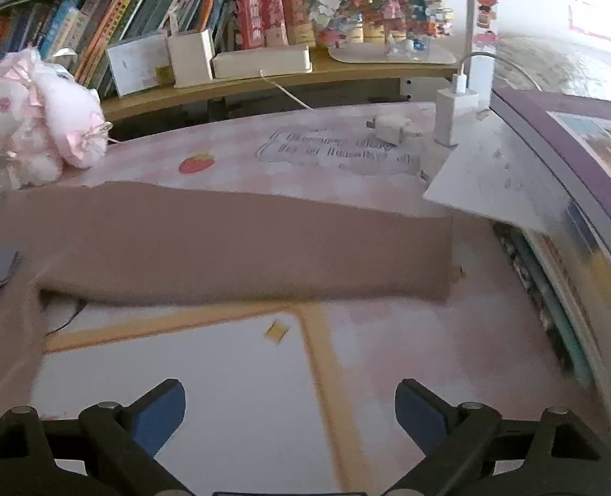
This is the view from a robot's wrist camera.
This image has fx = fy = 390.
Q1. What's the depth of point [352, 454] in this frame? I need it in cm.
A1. 17.3

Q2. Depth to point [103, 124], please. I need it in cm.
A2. 42.3

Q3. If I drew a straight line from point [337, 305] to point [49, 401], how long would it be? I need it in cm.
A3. 19.7

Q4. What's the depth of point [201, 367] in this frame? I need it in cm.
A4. 21.6

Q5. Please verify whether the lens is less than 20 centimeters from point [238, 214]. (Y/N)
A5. N

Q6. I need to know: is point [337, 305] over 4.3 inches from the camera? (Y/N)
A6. Y

